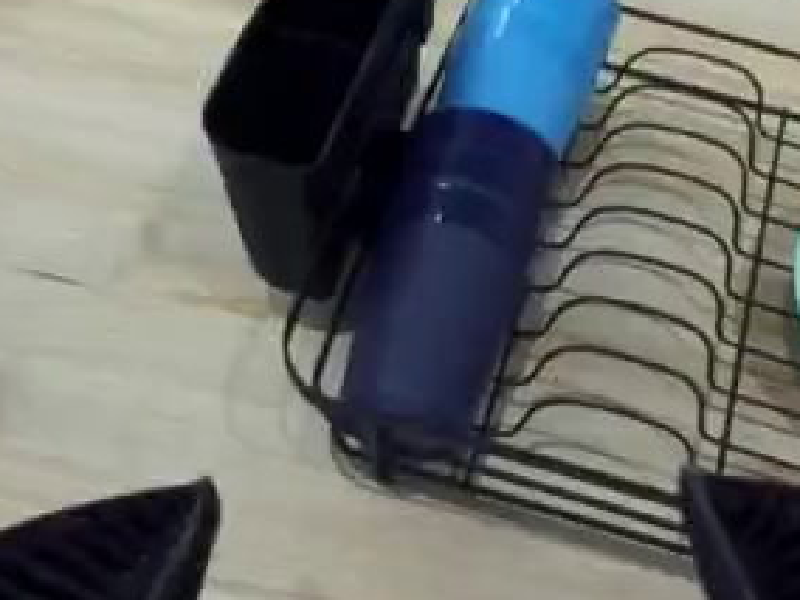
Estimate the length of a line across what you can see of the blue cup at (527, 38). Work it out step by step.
Actual size ≈ 6.7 cm
Edge pixels: (468, 14), (598, 68)
Size in pixels = sqrt((598 - 468)^2 + (68 - 14)^2) = 141 px
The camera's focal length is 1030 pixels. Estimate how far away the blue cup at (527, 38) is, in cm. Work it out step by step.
Distance from the camera = focal length * actual size / size in pixels = 1030 * 6.7 / 141 = 48.9 cm
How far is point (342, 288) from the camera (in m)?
0.509
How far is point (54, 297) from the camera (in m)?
0.504
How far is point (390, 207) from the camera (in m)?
0.448
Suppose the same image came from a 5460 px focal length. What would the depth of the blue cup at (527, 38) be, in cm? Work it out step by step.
Distance from the camera = focal length * actual size / size in pixels = 5460 * 6.7 / 141 = 259.4 cm
